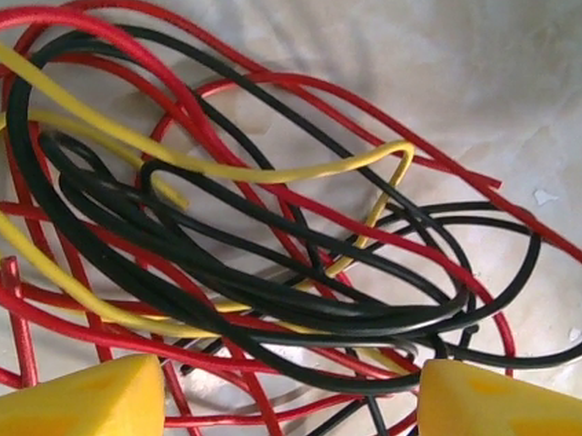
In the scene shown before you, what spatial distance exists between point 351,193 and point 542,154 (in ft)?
0.326

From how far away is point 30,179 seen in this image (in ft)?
0.367

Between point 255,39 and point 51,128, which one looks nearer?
point 51,128

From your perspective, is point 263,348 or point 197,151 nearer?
point 263,348

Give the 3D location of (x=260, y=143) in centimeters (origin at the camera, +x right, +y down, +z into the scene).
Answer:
(-0.9, -2.3, 16.8)

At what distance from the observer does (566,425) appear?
73mm

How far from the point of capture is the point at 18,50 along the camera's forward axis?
0.429ft

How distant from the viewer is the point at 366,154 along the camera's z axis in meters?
0.146

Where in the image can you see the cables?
(268, 290)

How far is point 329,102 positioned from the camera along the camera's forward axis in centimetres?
17.8

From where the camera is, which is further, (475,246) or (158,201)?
(475,246)

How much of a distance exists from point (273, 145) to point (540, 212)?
0.132 metres

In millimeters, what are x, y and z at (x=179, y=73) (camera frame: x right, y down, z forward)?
(-32, -41, 153)

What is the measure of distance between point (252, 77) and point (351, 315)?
3.11 inches

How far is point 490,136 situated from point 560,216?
0.058 meters

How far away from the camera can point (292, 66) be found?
6.67 inches

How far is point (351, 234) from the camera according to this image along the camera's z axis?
7.38 inches

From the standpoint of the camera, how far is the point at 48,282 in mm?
142
